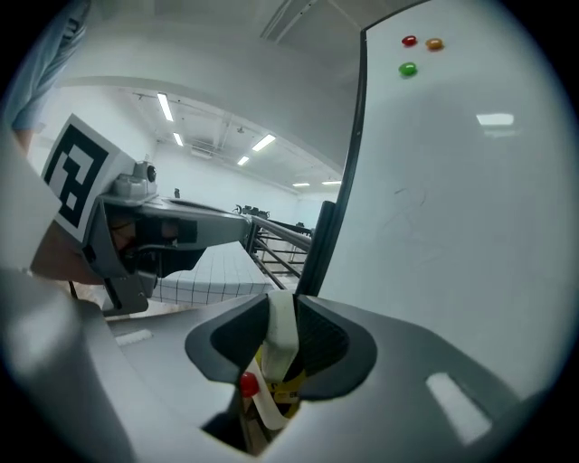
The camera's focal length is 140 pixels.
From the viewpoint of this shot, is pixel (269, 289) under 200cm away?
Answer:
Yes
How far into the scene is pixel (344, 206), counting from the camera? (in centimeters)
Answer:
Approx. 18.1cm
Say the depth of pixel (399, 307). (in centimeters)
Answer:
Approx. 10.1cm
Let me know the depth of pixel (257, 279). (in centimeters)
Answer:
Approx. 67.0cm
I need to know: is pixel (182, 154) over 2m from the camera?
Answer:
Yes
